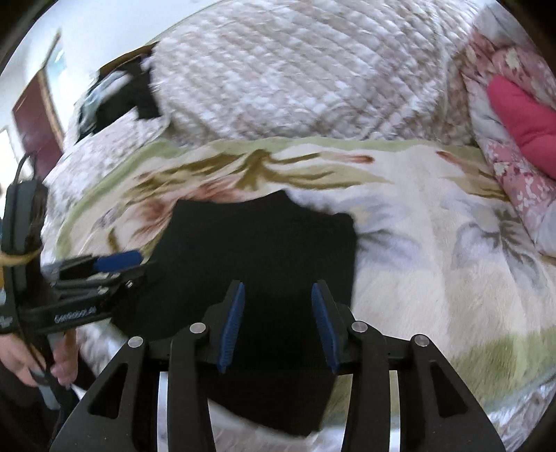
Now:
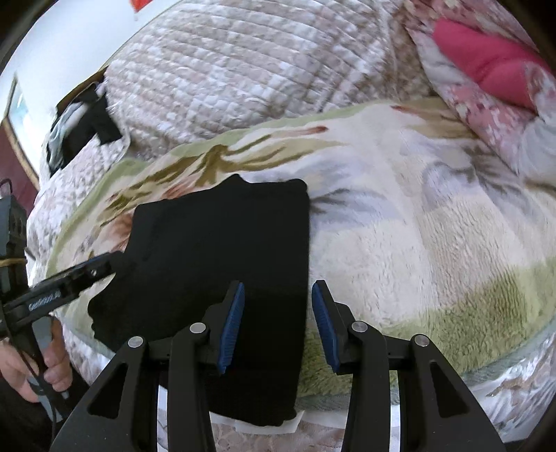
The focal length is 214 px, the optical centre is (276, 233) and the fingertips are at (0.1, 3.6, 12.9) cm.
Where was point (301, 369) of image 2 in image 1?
[333, 390]
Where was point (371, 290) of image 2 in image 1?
[399, 332]
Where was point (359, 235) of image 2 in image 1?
[396, 280]
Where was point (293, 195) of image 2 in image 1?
[343, 228]
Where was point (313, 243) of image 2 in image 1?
[356, 281]
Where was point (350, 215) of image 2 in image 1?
[390, 258]
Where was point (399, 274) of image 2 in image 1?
[423, 322]
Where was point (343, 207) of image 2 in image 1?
[384, 249]
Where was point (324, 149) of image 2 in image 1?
[371, 184]
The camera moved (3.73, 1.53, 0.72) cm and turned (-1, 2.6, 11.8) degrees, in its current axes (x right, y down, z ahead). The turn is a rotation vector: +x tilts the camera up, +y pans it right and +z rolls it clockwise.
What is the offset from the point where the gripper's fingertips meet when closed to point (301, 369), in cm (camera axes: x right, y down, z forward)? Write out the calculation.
In image 1: (333, 390)
Lens distortion: too large to triangulate
Depth by eye ~ 11.0 cm
Right of the camera ~ 1.5 cm
Down from the camera ~ 8.2 cm
Offset = (right, down, depth) - fingertips = (1.5, 8.2, 11.0) - (0.1, 3.6, 12.9) = (1.4, 4.6, -1.9) cm
Would closing now pinch that exact spot? no
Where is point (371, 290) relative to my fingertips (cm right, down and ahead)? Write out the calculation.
In image 1: (399, 332)
Lens distortion: too large to triangulate
Depth by eye ~ 12.6 cm
Right of the camera ~ 6.1 cm
Down from the camera ~ 3.7 cm
Offset = (right, down, depth) - fingertips = (6.1, 3.7, 12.6) - (0.1, 3.6, 12.9) = (6.0, 0.1, -0.3) cm
Would closing now pinch that exact spot? no
